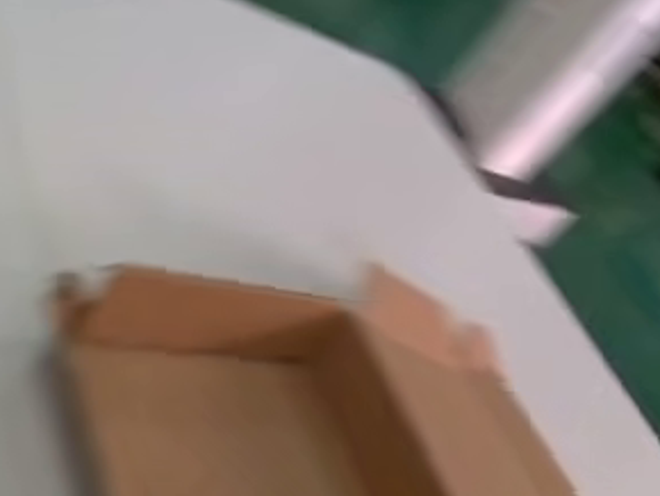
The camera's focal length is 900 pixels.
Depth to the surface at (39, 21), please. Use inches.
The camera is 27.6 inches from the surface at (39, 21).

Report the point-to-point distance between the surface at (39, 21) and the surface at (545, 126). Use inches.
That's roughly 68.9 inches.

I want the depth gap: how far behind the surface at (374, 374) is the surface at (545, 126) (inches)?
Just about 68.6 inches.

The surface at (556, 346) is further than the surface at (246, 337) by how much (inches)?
The surface at (556, 346) is farther by 11.8 inches.

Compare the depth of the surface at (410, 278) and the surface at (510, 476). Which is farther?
I think the surface at (410, 278).

